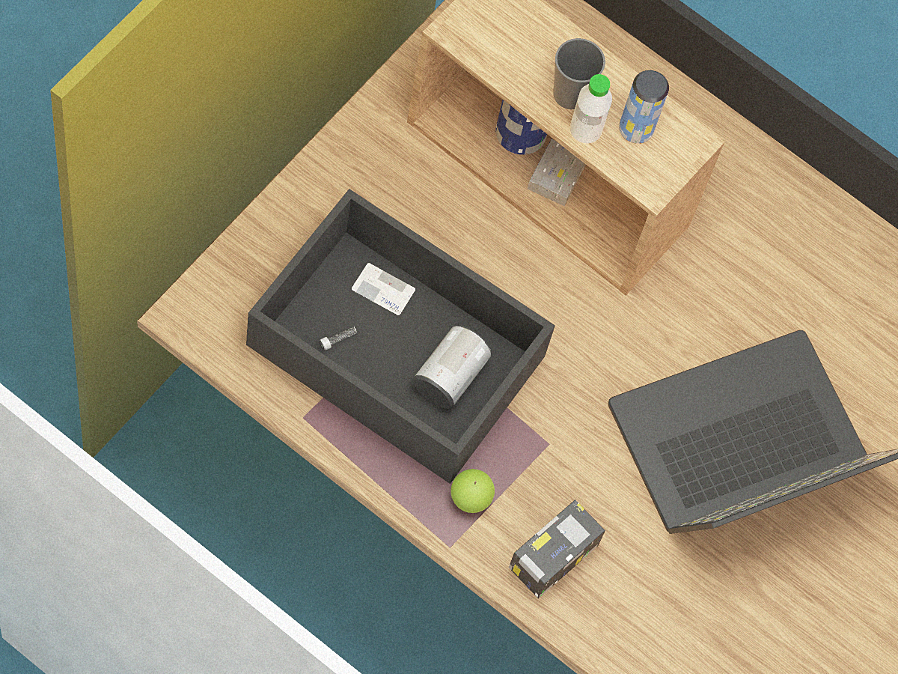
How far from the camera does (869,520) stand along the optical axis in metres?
3.87

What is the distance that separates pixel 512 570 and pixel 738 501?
365 mm

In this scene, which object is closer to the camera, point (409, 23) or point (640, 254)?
point (640, 254)

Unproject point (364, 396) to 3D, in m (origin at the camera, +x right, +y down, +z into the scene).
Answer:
(-0.125, 0.088, 3.759)

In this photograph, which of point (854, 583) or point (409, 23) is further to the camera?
point (409, 23)

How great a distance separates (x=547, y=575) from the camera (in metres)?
3.71

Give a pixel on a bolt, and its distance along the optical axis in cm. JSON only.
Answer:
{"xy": [336, 338], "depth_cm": 388.8}

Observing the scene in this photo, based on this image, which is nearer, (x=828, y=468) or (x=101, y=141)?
(x=101, y=141)

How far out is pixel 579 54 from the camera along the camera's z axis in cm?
374.5

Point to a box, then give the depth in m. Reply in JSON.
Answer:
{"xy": [556, 174], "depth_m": 4.011}

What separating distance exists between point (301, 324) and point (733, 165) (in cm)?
75.6

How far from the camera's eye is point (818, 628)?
3.79 meters

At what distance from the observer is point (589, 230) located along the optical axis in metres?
4.01

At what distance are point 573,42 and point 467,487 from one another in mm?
674

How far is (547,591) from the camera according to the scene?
3.78 meters

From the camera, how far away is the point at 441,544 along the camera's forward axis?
12.432ft

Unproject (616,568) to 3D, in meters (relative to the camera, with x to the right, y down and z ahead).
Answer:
(0.250, 0.345, 3.801)

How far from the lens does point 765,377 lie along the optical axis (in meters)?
3.94

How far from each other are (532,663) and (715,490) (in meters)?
0.81
